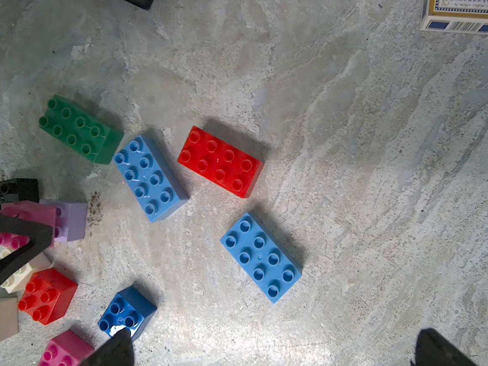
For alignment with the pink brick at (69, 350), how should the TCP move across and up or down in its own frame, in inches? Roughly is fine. You'd move 7 inches left and 5 inches down.
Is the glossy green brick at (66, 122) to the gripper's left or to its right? Hmm, left.
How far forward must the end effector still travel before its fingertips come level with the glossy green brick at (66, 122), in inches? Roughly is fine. Around 7 inches forward.
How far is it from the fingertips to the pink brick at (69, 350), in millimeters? Something like 238 millimeters.
